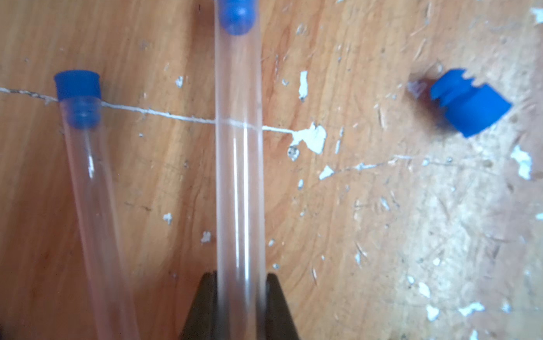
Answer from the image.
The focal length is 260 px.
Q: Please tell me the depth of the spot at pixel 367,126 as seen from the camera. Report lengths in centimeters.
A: It's roughly 10.6 cm from the lens.
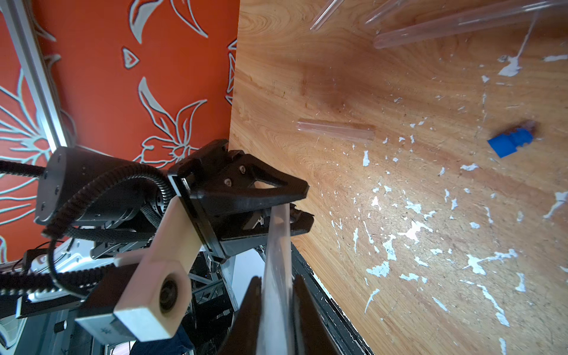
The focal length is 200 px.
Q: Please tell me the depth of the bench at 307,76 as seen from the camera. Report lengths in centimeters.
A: It's roughly 34.2 cm from the lens.
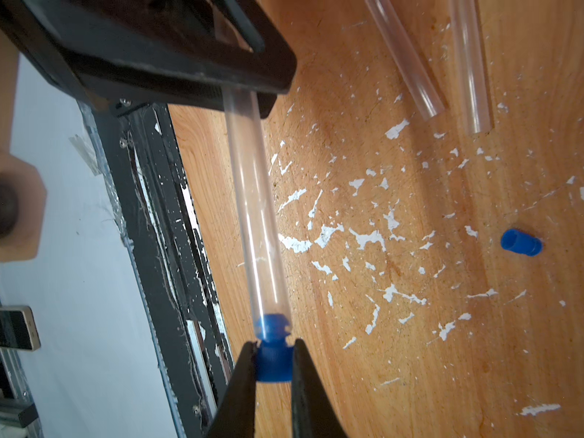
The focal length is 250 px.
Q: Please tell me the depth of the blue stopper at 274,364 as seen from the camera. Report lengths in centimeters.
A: It's roughly 8.1 cm from the lens.
